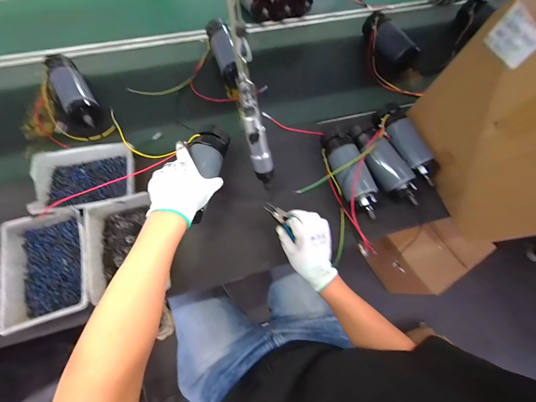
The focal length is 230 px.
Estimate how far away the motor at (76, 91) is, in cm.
60.7
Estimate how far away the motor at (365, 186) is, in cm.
55.1
